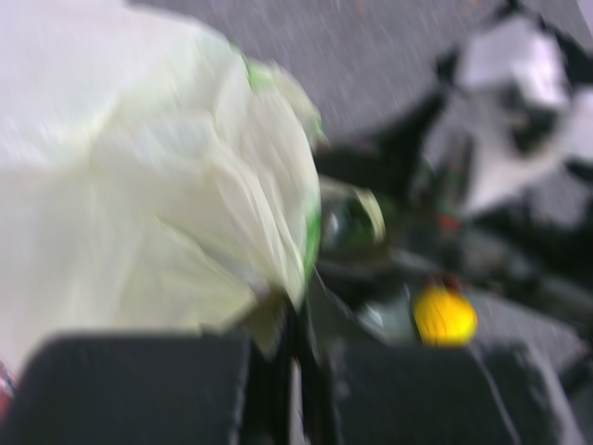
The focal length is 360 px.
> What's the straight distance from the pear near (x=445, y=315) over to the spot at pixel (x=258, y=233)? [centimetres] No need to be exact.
32 centimeters
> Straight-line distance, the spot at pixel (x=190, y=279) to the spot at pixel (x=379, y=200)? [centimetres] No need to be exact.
23 centimeters
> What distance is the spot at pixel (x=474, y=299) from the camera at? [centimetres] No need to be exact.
47 centimeters
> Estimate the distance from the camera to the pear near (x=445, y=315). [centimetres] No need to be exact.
37 centimeters
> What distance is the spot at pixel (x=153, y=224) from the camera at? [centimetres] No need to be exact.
17 centimeters
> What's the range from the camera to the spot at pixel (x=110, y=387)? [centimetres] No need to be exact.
3 centimeters
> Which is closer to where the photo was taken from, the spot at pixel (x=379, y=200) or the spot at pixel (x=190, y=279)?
the spot at pixel (x=190, y=279)
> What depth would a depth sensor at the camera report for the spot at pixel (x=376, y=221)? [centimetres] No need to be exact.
35 centimeters
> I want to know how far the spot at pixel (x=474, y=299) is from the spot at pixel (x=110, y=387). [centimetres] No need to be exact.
50 centimeters
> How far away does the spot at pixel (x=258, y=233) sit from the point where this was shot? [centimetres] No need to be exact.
11 centimeters
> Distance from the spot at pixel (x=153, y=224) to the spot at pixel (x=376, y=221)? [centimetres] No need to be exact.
23 centimeters
